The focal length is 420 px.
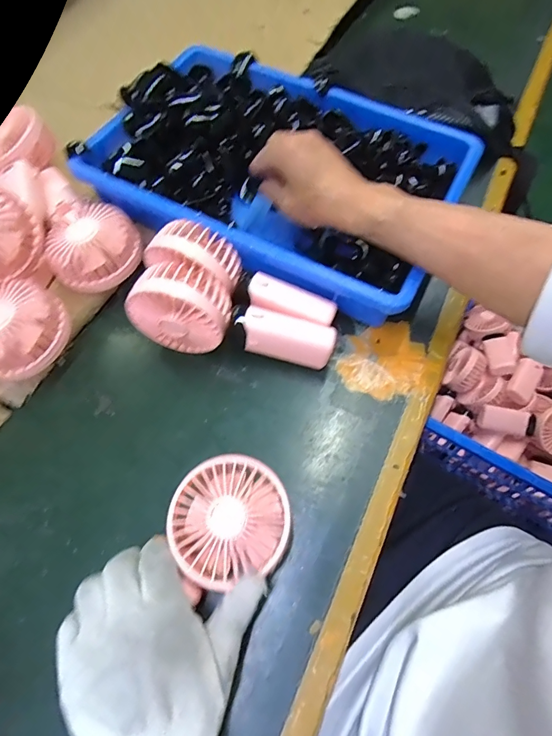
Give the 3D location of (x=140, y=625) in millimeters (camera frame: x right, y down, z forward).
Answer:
(-83, 157, 255)

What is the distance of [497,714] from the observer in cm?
27.5

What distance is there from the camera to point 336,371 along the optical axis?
397 millimetres

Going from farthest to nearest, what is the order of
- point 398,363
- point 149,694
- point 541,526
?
1. point 541,526
2. point 398,363
3. point 149,694

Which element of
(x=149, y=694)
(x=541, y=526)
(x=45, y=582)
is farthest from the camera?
(x=541, y=526)

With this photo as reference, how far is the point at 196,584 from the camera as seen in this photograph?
0.29 m

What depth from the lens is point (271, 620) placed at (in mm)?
306

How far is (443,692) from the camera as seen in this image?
1.078 ft

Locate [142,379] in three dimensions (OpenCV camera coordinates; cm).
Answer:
(-12.9, 1.1, 40.3)

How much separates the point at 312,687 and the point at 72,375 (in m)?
0.33

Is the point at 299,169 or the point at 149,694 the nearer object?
the point at 149,694

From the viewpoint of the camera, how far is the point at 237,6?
656mm

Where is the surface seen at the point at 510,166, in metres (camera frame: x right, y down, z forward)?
(0.278, -0.240, 0.496)

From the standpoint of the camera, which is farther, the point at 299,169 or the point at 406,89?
the point at 406,89

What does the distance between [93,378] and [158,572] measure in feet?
0.67

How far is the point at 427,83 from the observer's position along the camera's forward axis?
0.49 metres

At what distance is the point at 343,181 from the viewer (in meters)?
0.36

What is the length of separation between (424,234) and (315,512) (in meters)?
0.24

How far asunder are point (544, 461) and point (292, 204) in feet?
2.32

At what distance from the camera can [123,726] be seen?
0.766ft

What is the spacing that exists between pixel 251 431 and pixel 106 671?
0.19 metres

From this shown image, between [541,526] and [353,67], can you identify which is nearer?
[353,67]

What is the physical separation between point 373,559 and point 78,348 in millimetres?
337
